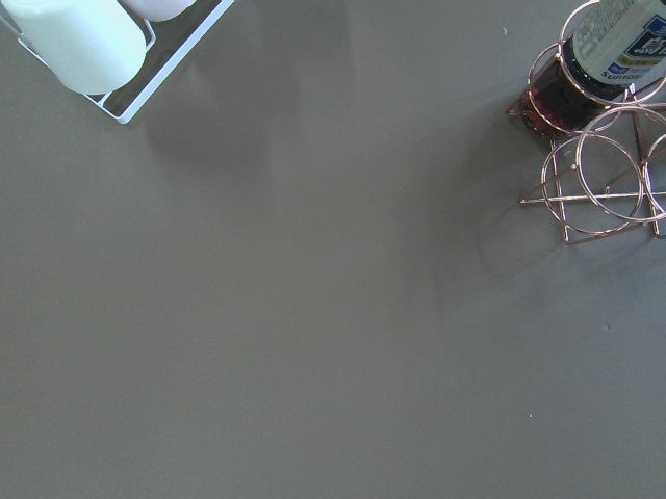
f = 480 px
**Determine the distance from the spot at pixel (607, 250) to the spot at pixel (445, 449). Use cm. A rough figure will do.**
That's roughly 24 cm.

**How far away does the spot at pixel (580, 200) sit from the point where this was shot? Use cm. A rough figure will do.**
Roughly 46 cm from the viewpoint.

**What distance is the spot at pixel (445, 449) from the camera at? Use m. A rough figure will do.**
Depth: 0.43 m.

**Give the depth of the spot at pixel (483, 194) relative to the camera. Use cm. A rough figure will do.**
The camera is 46 cm from the spot at pixel (483, 194).

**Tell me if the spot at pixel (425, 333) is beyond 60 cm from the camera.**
No.

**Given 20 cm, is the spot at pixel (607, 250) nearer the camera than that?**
No.

